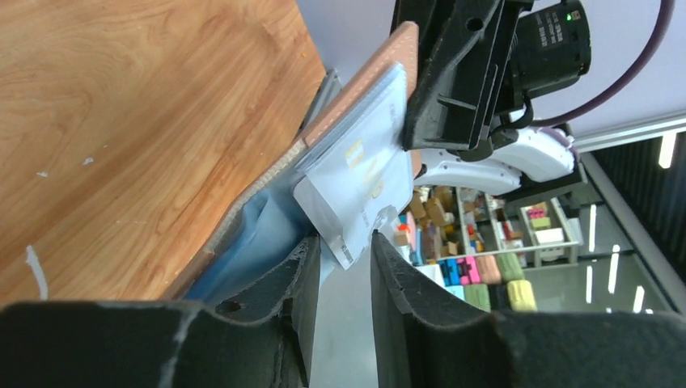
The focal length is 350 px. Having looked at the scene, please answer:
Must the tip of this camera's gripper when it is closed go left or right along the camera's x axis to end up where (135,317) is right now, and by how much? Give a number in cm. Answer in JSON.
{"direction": "left", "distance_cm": 1.9}

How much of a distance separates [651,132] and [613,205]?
4.46 metres

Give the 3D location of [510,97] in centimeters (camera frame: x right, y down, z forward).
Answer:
(13.8, -8.6, 29.8)

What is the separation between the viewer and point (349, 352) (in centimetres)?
49.5

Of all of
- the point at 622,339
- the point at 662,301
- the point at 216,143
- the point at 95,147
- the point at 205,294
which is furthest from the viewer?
the point at 662,301

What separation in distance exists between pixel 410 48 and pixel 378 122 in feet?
0.10

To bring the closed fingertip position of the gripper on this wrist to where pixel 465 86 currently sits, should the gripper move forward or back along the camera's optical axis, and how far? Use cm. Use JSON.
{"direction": "forward", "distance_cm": 4.7}

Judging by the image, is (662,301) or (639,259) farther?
(639,259)

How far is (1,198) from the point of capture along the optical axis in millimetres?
167

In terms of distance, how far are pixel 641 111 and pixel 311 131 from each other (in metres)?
0.81

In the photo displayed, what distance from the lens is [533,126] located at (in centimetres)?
39.5

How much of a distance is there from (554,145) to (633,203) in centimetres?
481.5

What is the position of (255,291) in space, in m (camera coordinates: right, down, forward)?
(-0.023, 0.022, 0.084)

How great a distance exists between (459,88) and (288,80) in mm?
345

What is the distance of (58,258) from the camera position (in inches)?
7.23

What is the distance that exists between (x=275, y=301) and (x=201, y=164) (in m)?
0.25

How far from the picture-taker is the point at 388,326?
8.5 centimetres

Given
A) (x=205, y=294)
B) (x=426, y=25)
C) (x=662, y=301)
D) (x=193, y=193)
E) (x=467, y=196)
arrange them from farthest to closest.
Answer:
(x=467, y=196) > (x=662, y=301) > (x=193, y=193) > (x=426, y=25) > (x=205, y=294)

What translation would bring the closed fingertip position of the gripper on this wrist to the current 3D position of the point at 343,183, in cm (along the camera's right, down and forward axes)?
(-0.1, -2.2, -2.1)

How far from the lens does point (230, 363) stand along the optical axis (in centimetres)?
4.2

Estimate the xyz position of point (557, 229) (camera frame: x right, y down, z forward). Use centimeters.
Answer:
(258.9, 40.3, 431.3)

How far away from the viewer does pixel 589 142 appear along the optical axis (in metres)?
0.70

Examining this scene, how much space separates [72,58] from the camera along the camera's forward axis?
0.692ft

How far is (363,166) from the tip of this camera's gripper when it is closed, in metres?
0.03

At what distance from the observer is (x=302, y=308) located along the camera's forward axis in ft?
0.29

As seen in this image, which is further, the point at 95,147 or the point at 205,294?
the point at 95,147

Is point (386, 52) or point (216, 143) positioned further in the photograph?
point (216, 143)
